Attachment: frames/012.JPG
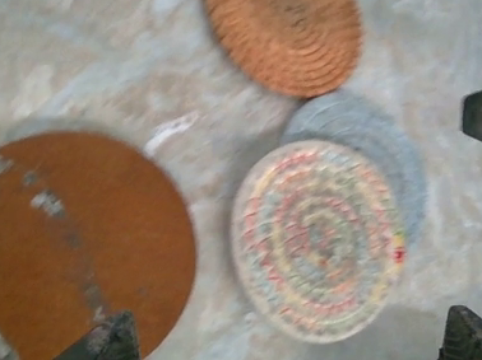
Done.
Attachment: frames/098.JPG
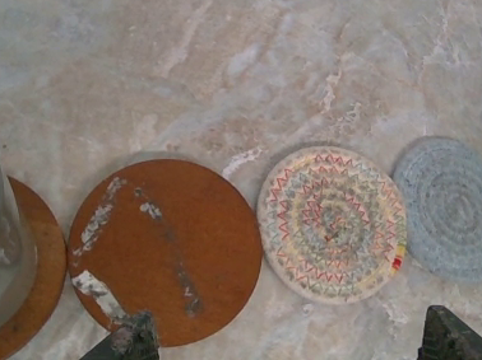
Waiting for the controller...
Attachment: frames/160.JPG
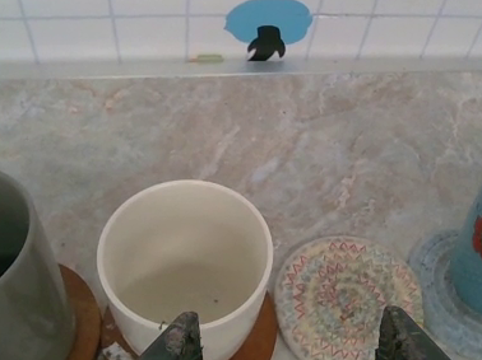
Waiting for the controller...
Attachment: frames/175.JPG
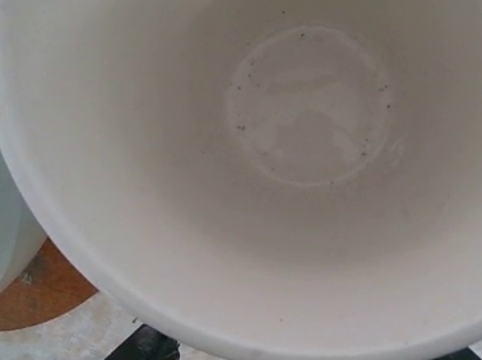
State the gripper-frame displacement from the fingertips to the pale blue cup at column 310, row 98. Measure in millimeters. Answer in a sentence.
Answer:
The fingertips need to go 6 mm right, 25 mm up and 62 mm forward.
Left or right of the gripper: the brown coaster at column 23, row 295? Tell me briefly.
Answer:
Left!
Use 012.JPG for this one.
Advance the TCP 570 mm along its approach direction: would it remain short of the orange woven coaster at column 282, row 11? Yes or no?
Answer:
No.
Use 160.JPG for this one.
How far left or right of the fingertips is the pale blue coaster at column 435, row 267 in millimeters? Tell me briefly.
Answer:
Best guess: 112 mm right.
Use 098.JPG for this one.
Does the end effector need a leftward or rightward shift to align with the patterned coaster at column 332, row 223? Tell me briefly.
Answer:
Right, I think.
